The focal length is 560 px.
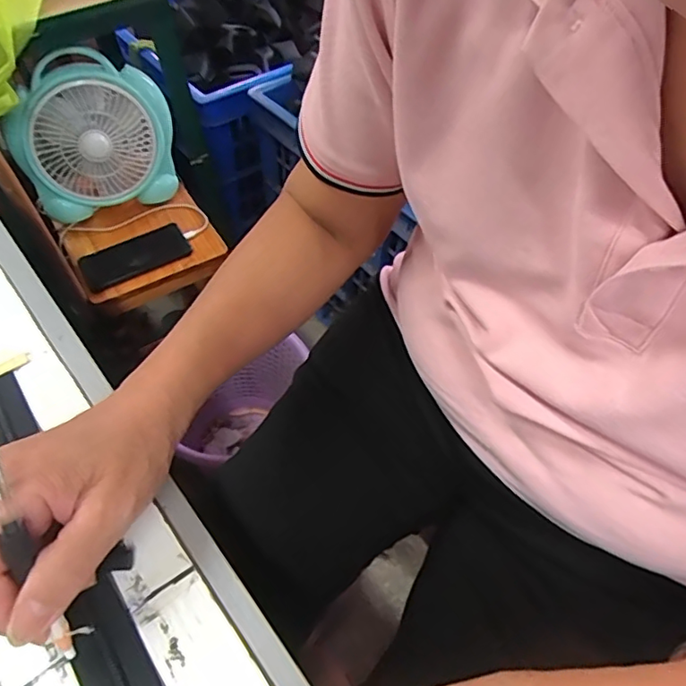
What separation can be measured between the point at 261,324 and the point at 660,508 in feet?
0.788

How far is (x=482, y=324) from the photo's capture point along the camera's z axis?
12.40 inches

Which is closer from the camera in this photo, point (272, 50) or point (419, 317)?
point (419, 317)

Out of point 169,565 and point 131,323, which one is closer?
point 169,565

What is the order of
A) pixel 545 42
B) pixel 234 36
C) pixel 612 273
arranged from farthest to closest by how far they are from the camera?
1. pixel 234 36
2. pixel 612 273
3. pixel 545 42

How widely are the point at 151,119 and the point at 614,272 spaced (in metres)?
0.799

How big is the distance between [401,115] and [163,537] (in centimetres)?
24.7

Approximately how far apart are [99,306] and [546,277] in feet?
2.269

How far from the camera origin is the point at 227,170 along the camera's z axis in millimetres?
1132

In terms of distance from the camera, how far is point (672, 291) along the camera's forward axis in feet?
0.726

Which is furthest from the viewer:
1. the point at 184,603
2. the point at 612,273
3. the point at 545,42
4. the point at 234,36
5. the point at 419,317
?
the point at 234,36

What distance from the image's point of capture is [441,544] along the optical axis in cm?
47.2

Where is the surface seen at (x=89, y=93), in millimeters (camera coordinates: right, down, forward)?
(-373, -366, 776)

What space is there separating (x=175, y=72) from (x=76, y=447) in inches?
43.22

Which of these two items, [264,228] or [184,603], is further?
[264,228]

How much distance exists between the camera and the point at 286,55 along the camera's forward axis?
1.255 meters

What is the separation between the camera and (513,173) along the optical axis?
0.815ft

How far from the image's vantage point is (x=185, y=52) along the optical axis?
114.2 centimetres

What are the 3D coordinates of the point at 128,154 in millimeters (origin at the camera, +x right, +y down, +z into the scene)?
(-335, -294, 834)

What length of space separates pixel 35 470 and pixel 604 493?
289 mm

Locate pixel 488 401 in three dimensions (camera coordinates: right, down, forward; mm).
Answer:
(87, 35, 348)

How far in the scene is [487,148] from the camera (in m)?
0.248

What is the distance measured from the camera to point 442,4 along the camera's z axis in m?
0.228
